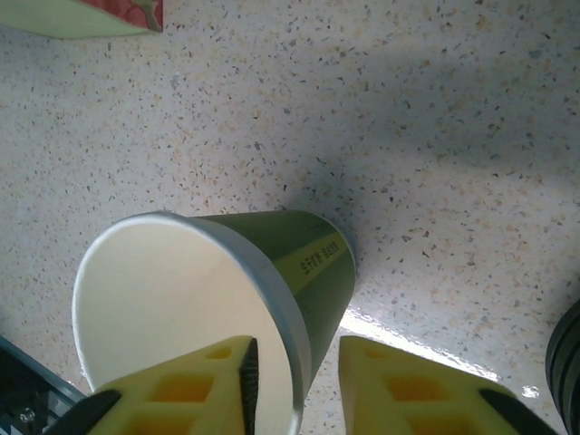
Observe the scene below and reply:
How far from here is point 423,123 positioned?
16.7 centimetres

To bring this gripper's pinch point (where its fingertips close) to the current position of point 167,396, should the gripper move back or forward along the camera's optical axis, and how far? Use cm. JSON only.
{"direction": "back", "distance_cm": 2.4}

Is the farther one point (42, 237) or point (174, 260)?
point (42, 237)

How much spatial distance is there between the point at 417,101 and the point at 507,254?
0.08 metres

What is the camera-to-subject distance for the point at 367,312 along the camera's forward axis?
0.19m

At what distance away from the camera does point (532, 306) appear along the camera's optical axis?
0.523 ft

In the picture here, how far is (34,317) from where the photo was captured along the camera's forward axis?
0.34 metres

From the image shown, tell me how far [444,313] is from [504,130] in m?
0.09

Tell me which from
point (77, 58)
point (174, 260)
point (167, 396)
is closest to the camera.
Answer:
point (167, 396)

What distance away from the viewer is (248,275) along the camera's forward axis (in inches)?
3.52

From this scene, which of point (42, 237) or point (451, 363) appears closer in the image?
point (451, 363)

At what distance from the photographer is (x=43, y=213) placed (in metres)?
0.30

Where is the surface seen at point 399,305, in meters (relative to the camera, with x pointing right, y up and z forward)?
(0.057, -0.044, 0.186)

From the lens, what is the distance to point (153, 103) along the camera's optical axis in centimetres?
23.4

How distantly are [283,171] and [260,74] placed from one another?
5.6cm

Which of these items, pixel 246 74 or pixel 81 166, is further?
pixel 81 166

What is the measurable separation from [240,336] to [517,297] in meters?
0.14

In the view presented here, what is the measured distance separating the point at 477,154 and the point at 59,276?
13.16 inches

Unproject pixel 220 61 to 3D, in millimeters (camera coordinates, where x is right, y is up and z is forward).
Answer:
(-42, 94, 208)

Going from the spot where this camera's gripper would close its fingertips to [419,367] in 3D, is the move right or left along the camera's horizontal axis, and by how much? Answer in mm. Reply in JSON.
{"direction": "right", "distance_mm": 24}

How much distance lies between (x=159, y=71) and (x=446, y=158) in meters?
0.18

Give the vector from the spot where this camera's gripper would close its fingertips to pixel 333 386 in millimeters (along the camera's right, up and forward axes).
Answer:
(24, -64, 117)

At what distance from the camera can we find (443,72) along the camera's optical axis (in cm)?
16.0

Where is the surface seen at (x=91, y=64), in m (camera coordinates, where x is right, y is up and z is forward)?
(-0.144, 0.113, 0.253)

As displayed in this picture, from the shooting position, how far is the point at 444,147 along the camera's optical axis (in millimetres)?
165

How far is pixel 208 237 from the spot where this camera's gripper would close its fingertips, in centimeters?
3.8

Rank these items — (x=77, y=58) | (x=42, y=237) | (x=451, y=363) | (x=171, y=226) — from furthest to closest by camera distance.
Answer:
(x=42, y=237) → (x=77, y=58) → (x=451, y=363) → (x=171, y=226)
